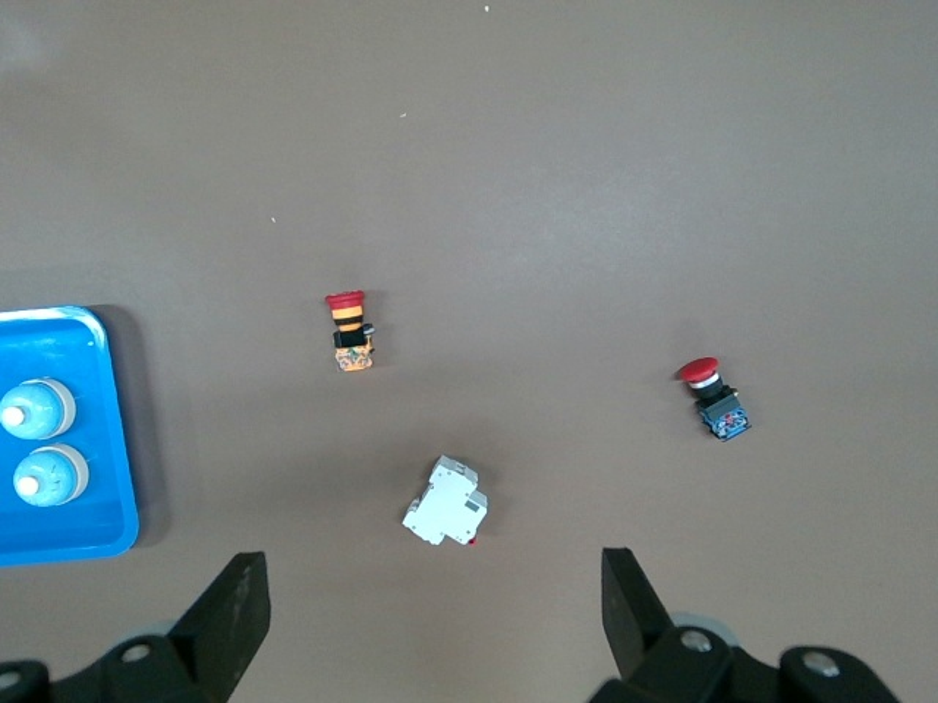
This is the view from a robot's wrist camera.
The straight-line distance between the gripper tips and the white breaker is 409 millimeters.
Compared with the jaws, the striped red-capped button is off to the left.
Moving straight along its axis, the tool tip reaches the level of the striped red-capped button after 398 millimeters.
